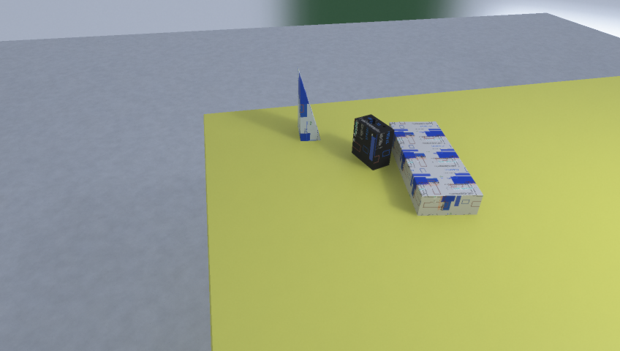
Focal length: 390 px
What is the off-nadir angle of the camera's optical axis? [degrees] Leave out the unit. 55
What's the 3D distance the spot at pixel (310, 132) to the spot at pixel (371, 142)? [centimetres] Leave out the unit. 15.5
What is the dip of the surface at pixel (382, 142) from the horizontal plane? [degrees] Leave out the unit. 90
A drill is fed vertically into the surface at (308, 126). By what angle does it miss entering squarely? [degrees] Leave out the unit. 90
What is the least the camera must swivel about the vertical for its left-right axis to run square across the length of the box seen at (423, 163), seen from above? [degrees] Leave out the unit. 3
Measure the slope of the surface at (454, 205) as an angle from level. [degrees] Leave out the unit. 90
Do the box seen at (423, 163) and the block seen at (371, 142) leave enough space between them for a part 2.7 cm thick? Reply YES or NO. NO
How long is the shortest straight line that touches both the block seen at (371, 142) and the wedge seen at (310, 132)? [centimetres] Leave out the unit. 8.1
